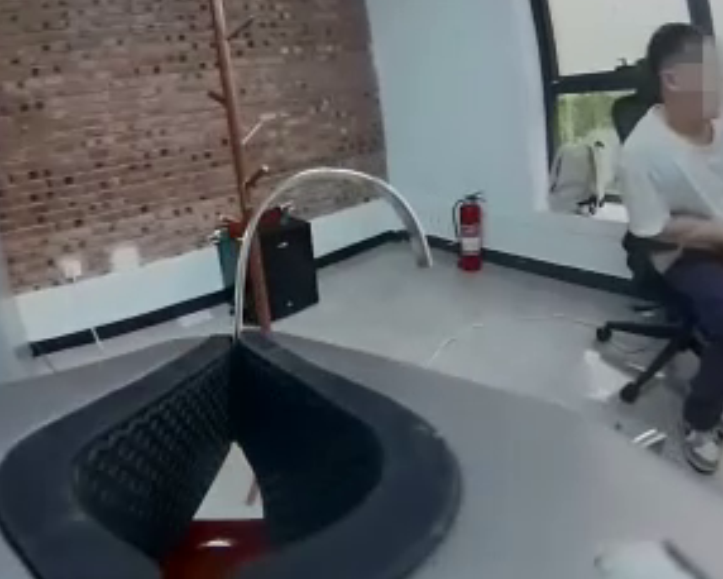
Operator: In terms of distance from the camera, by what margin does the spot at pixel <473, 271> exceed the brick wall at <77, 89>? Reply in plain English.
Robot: The spot at pixel <473, 271> sits 3.8 ft further back.
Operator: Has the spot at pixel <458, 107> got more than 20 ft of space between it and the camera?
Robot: No.
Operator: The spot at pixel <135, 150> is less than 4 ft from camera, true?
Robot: No.
